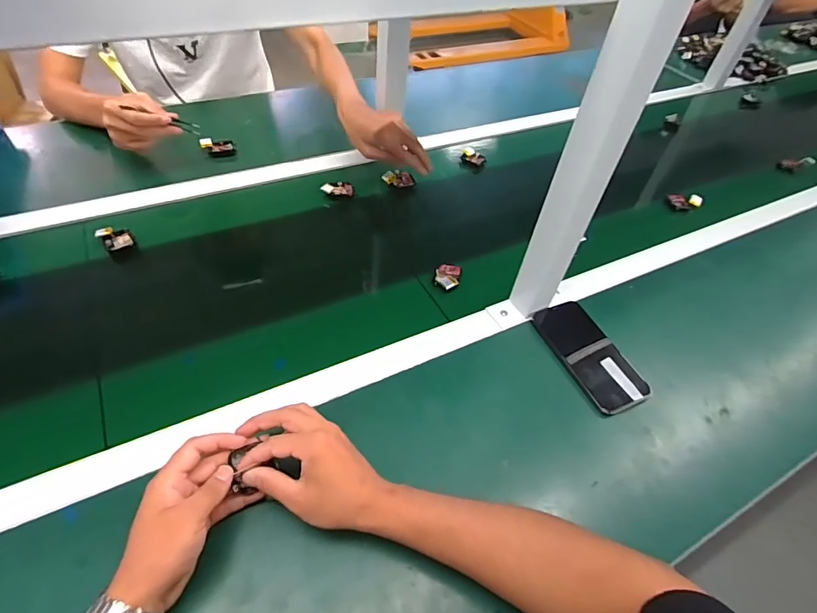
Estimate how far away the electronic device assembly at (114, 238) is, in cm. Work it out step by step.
Edges: (96, 238), (129, 230)
True size across the line of sight ≈ 4.9 cm
Size in pixels = √((129 − 96)² + (238 − 230)²) = 34 px
Focal length ≈ 450 px
Distance from the camera = focal length × true size ÷ size in pixels = 450 × 4.9 ÷ 34 = 64.9 cm
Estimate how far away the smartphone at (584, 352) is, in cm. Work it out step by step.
Edges: (547, 307), (631, 407)
True size across the line of sight ≈ 16.8 cm
Size in pixels = √((631 − 547)² + (407 − 307)²) = 131 px
Distance from the camera = focal length × true size ÷ size in pixels = 450 × 16.8 ÷ 131 = 57.7 cm
